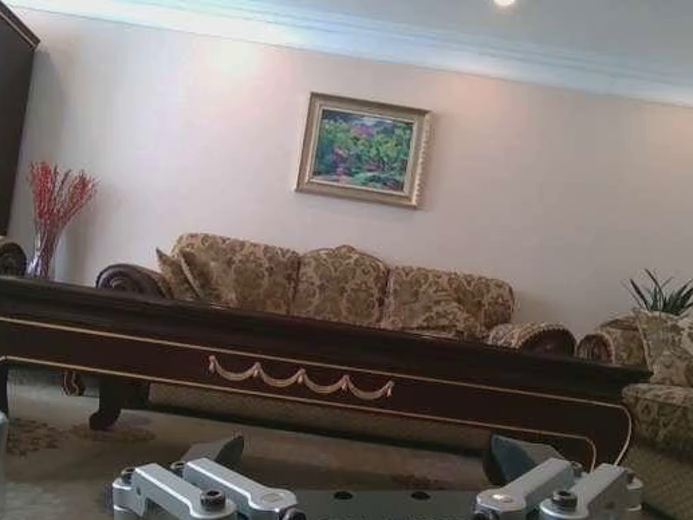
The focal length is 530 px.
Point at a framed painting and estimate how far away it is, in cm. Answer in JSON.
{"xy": [363, 146], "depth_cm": 337.1}
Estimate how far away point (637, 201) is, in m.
3.401
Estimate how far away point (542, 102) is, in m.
3.411
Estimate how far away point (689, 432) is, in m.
1.577
